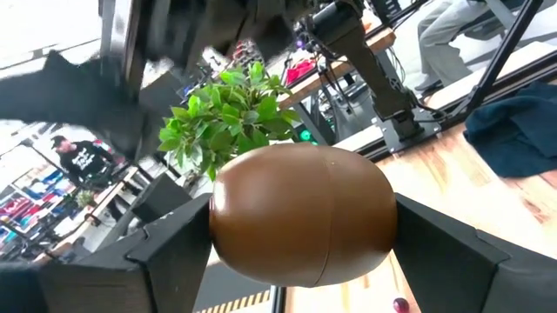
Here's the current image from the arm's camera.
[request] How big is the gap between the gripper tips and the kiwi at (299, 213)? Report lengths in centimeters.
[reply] 4
